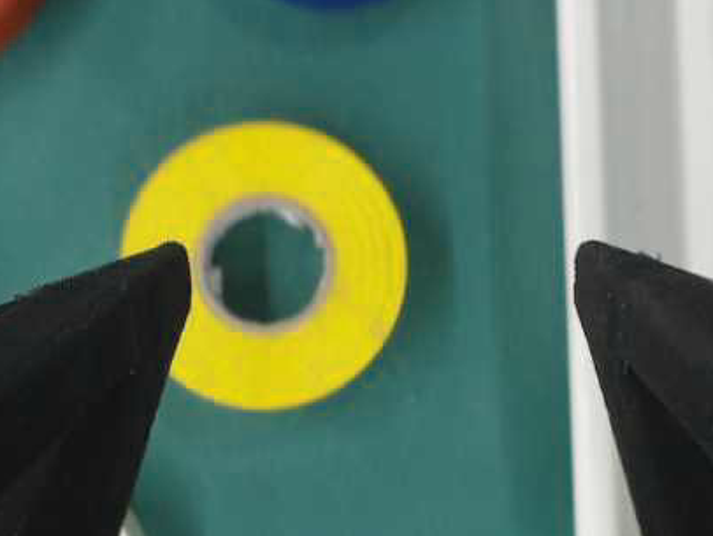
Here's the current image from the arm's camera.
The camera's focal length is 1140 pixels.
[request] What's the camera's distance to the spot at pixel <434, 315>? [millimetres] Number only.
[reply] 315
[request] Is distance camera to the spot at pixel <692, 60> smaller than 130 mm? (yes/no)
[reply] No.
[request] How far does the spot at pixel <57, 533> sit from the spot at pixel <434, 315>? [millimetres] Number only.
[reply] 201
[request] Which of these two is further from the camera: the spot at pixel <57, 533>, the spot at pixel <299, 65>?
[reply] spot at pixel <299, 65>
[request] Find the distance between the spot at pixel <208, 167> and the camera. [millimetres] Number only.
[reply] 299
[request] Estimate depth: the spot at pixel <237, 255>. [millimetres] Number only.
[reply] 315
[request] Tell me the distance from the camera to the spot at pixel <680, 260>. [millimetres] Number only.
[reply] 314
